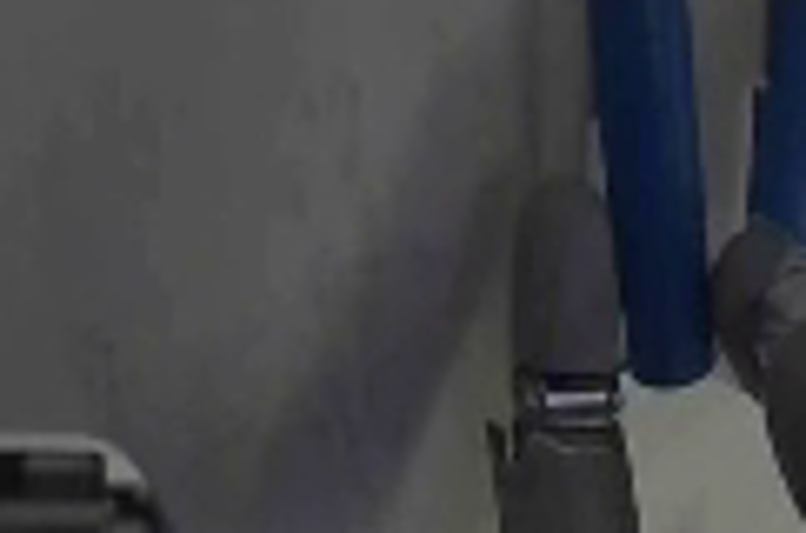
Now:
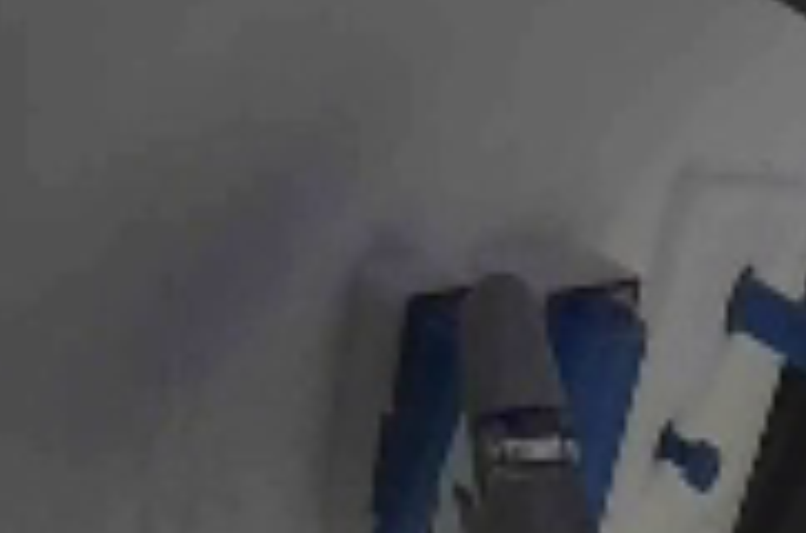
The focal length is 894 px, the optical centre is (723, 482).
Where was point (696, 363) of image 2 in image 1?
out of view
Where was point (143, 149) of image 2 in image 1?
out of view
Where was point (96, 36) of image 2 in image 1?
out of view
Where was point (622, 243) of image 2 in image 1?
out of view
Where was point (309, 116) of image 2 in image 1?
out of view
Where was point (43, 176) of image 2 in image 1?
out of view
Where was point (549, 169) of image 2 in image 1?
out of view
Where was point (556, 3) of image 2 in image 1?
out of view
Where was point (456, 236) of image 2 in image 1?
out of view
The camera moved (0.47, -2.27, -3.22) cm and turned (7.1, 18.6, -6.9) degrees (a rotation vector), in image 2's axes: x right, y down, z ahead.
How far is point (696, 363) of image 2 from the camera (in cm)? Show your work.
Match in image 1: out of view, so can't triangulate
Depth by eye ~ 29.3 cm
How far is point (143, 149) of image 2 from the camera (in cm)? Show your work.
Match in image 1: out of view, so can't triangulate
Depth by eye ~ 10.2 cm
